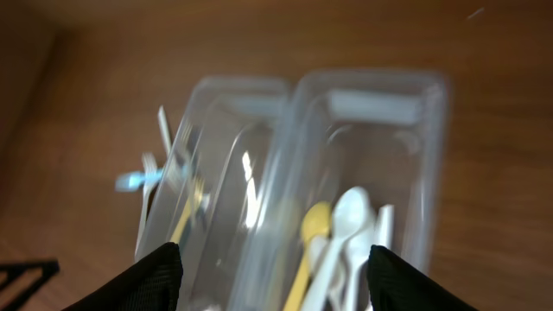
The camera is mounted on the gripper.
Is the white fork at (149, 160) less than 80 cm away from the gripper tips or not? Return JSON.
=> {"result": true}
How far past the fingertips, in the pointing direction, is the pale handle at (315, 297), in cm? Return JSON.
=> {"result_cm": 13.3}
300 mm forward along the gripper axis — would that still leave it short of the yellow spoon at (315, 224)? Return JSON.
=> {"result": false}
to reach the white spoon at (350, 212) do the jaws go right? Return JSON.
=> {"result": true}
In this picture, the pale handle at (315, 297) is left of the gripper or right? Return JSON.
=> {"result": "right"}
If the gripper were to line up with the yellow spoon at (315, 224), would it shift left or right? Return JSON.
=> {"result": "right"}
